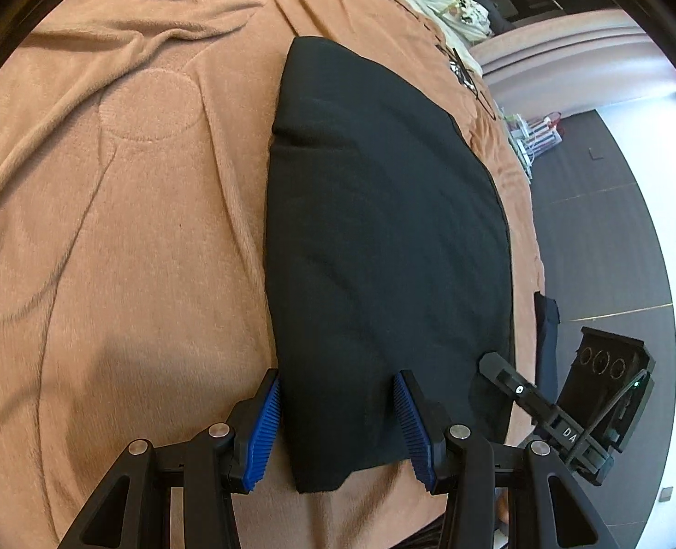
So which is further, the point at (x=128, y=321) or the point at (x=526, y=372)?
The point at (x=526, y=372)
At what distance from the camera does the point at (x=436, y=410) appear, in cm?
8.3 centimeters
Find which of the point at (x=420, y=232) and the point at (x=403, y=344) lies farther from the camera.
The point at (x=420, y=232)
Say whether the point at (x=116, y=323) sits closer to the lens than the point at (x=261, y=127) does.
Yes
how far is it the point at (x=261, y=127) to the point at (x=116, y=323)
Give it in cm.
12.1 centimeters
From the point at (x=420, y=232), how far is the point at (x=403, y=344), in cm?
7.1 centimeters
